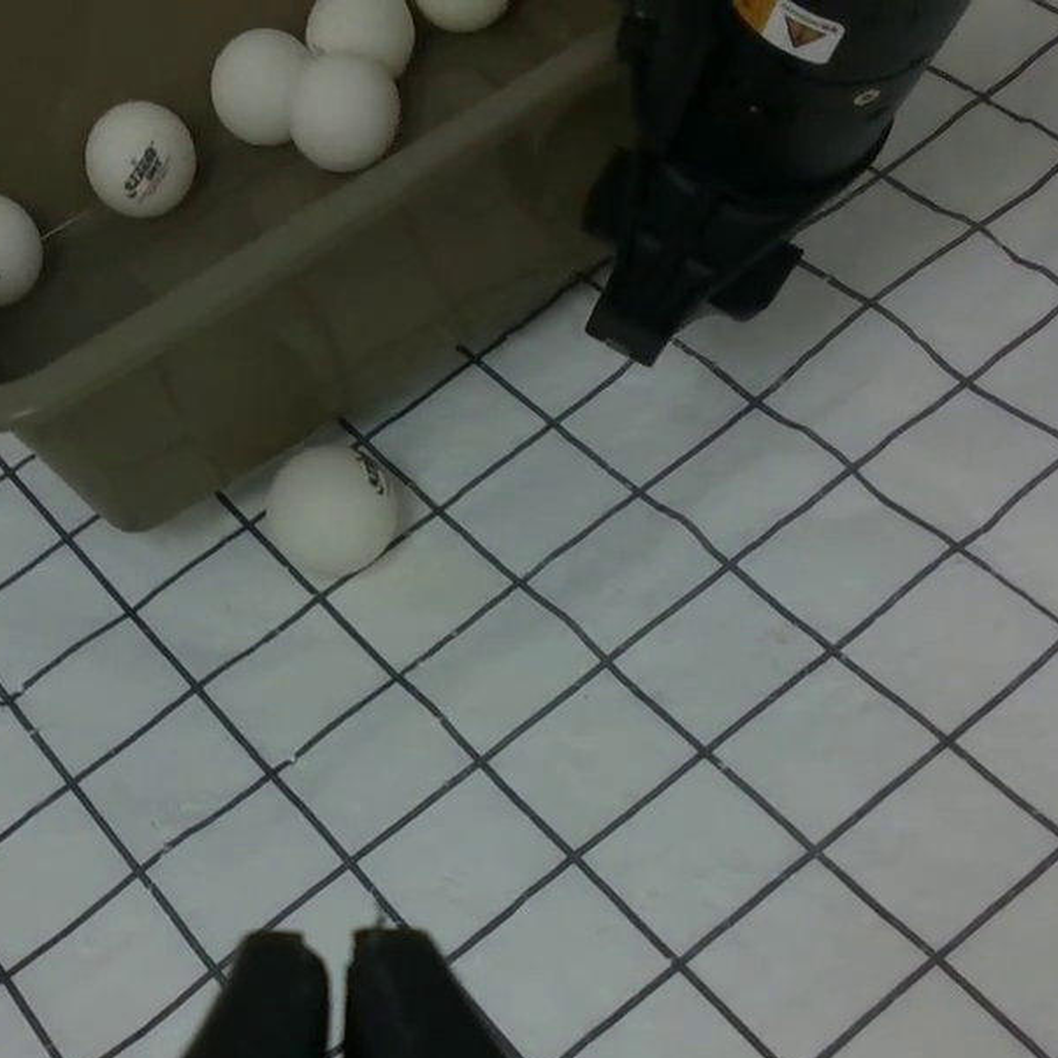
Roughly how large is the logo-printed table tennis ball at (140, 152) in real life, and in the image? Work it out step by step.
Actual span ~ 3.8 cm
Edge pixels: (140, 102), (140, 217)
Apparent span = 217 - 102 = 115 px
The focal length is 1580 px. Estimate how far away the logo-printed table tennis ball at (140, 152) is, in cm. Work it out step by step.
Depth = focal length * actual span / apparent span = 1580 * 3.8 / 115 = 52.2 cm
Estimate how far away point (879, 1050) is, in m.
0.387
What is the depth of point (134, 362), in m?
0.400
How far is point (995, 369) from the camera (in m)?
0.479
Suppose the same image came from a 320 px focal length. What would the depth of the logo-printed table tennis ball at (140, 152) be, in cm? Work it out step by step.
Depth = focal length * actual span / apparent span = 320 * 3.8 / 115 = 10.6 cm
